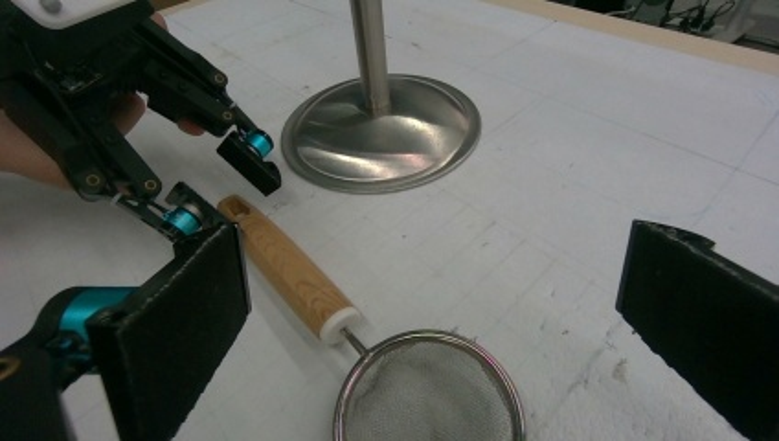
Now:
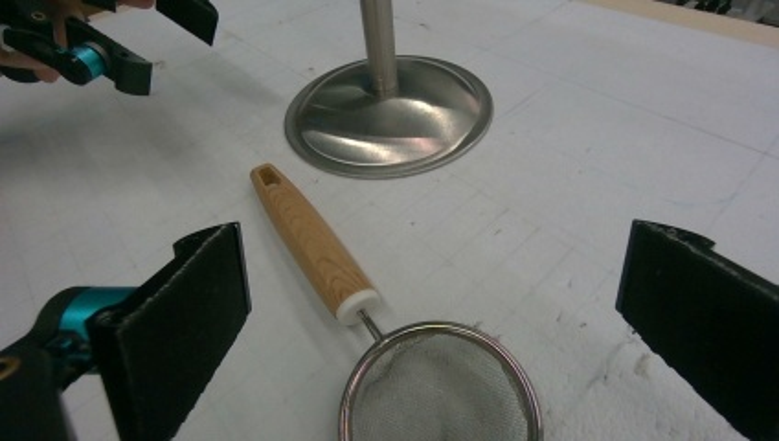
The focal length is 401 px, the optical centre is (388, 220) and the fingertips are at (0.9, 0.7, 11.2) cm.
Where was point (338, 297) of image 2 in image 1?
[320, 317]
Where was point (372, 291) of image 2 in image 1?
[353, 309]
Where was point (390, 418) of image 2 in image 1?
[379, 426]
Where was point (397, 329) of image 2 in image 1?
[386, 339]
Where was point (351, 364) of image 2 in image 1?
[338, 380]
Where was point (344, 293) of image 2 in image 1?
[326, 312]
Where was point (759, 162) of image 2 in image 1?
[730, 177]
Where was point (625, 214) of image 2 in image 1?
[606, 226]
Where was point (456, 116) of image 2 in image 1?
[446, 133]
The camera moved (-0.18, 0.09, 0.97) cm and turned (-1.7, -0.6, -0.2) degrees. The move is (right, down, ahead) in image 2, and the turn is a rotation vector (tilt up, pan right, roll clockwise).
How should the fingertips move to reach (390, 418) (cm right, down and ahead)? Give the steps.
Same point in image 1: (379, 426)
Lens distortion: small, but the parallax is too slight for a reliable depth
Depth ≈ 15.2 cm
Right of the camera = (x − centre x) × depth ÷ focal length = (390 − 388) × 15.2 ÷ 401 = 0.1 cm
Down from the camera = (y − centre y) × depth ÷ focal length = (418 − 220) × 15.2 ÷ 401 = 7.5 cm
From the fingertips = (right, down, depth) − fingertips = (0.1, 7.5, 15.2) − (0.9, 0.7, 11.2) = (-0.8, 6.8, 4.0) cm
Between the fingers? no
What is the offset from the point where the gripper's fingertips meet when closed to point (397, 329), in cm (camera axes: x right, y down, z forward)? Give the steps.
Same point in image 1: (386, 339)
Lens distortion: small
Corrected for the turn = (386, 339) rotated by (1.7, 0.6, 0.2) degrees = (390, 326)
Shift in x = 390 − 397 = -7 px, too small to triangulate
Depth ≈ 16.8 cm
Right of the camera = (x − centre x) × depth ÷ focal length = (397 − 388) × 16.8 ÷ 401 = 0.4 cm
Down from the camera = (y − centre y) × depth ÷ focal length = (329 − 220) × 16.8 ÷ 401 = 4.6 cm
From the fingertips = (right, down, depth) − fingertips = (0.4, 4.6, 16.8) − (0.9, 0.7, 11.2) = (-0.5, 3.9, 5.6) cm
Between the fingers? no
